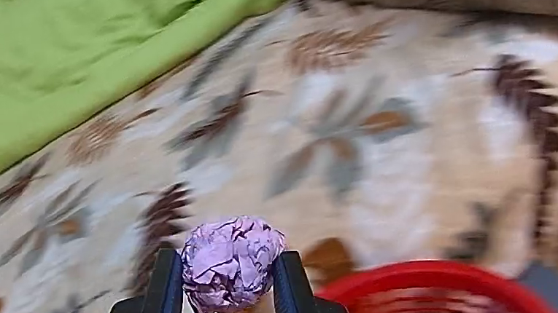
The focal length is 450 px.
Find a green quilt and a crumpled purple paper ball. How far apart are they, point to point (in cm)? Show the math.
Green quilt: at (57, 29), depth ≈ 81.9 cm
Crumpled purple paper ball: at (230, 269), depth ≈ 12.5 cm
Offset across the image ≈ 42.4 cm
Depth offset = 81.9 - 12.5 = 69.4 cm
Distance = √(offset across the image² + depth offset²) = √(42.4² + 69.4²) = 81.3 cm
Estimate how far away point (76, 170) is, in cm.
61.4
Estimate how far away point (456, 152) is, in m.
0.327
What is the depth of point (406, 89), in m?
0.408
